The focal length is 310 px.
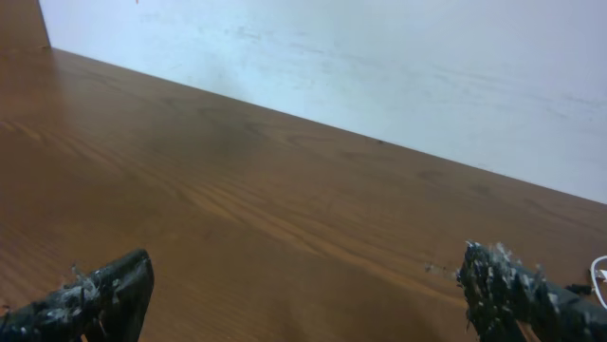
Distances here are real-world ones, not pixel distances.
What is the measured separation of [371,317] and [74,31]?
3.233 ft

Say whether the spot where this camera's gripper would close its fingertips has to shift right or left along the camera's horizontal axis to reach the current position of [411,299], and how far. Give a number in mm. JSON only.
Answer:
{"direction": "right", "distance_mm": 108}

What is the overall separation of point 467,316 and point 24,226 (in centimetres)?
45.0

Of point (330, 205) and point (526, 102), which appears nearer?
point (330, 205)

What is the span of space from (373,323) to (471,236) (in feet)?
0.67

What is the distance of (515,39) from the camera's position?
466 mm

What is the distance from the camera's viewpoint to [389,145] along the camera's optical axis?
595 millimetres

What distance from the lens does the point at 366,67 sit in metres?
0.57

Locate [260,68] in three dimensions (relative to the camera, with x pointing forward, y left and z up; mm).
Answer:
(650, 85, 213)

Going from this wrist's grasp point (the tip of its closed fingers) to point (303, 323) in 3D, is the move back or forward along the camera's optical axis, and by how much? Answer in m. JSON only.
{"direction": "forward", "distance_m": 0.170}

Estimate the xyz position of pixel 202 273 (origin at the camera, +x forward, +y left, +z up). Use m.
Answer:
(0.294, 0.094, -0.099)

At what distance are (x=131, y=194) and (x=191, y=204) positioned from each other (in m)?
0.08

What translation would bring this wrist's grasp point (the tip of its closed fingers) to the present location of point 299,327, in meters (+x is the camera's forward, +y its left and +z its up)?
(0.166, 0.001, -0.099)

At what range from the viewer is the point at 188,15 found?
2.165ft

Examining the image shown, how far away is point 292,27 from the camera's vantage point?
1.925 ft

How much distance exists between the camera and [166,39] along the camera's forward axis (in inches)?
27.87

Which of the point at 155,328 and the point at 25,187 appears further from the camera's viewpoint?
the point at 25,187

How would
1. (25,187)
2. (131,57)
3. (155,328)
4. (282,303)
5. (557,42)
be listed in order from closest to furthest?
(155,328)
(282,303)
(25,187)
(557,42)
(131,57)

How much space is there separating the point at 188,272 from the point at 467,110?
50.7 centimetres

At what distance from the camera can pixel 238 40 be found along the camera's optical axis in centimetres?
64.1

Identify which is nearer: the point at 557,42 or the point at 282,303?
the point at 282,303

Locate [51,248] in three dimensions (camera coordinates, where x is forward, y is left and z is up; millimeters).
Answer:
(295, 241, -76)

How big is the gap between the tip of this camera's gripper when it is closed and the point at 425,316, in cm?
24.5

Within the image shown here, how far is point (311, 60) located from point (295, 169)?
9.74 inches

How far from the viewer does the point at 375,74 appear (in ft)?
1.86

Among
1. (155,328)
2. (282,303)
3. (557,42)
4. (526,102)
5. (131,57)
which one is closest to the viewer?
(155,328)

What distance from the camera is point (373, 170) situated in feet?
1.66
